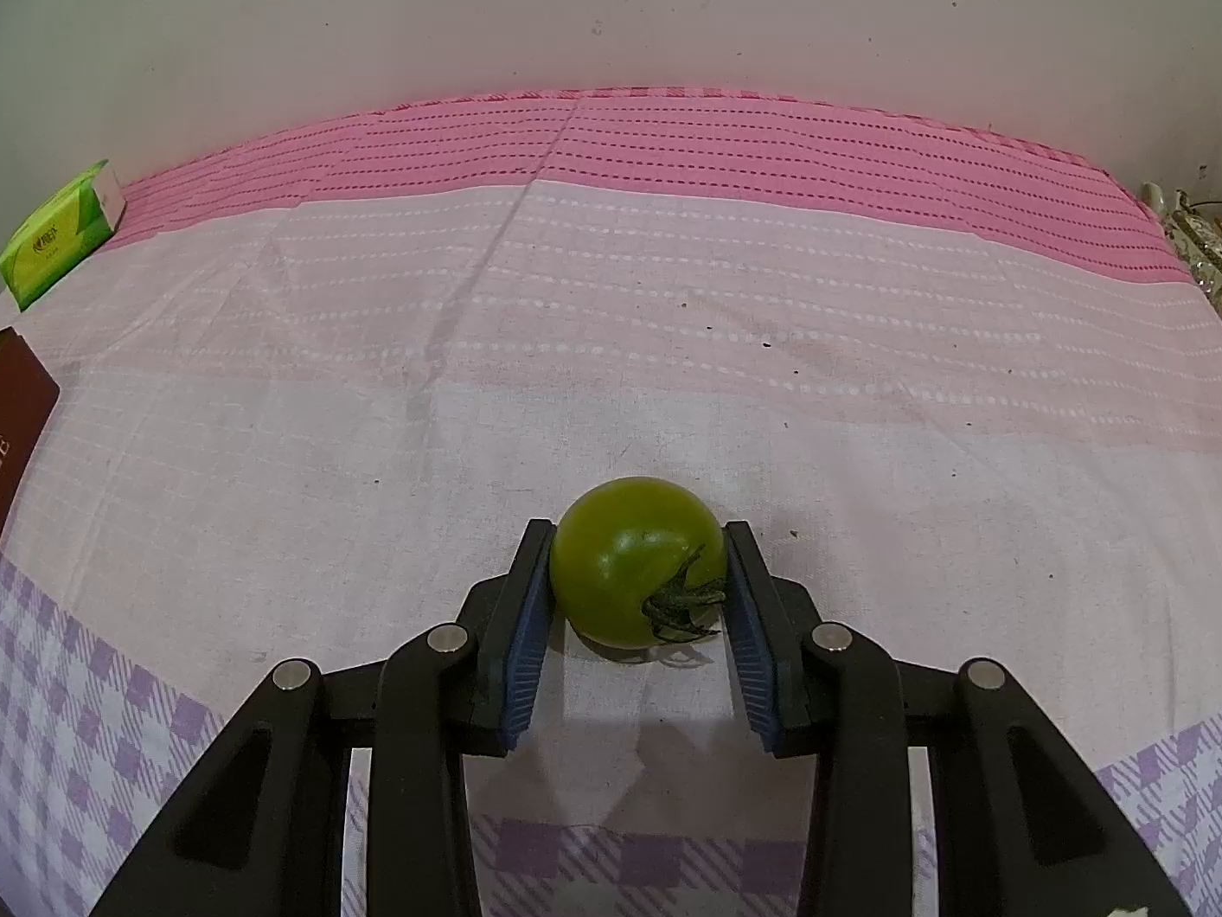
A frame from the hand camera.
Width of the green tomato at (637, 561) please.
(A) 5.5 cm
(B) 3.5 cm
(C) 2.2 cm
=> B
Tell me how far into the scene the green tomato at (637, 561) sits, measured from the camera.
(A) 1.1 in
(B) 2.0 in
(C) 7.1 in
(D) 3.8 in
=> D
